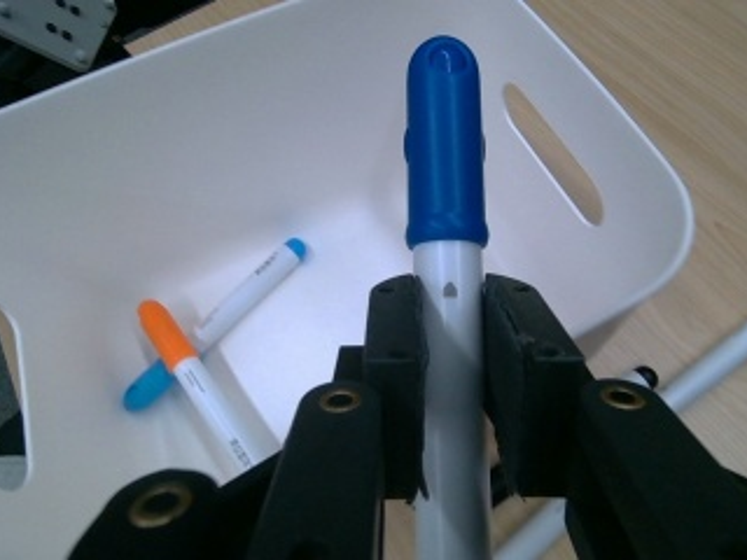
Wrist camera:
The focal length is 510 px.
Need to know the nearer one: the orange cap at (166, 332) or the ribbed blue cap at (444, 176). the ribbed blue cap
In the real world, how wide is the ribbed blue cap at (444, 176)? approximately 0.7 inches
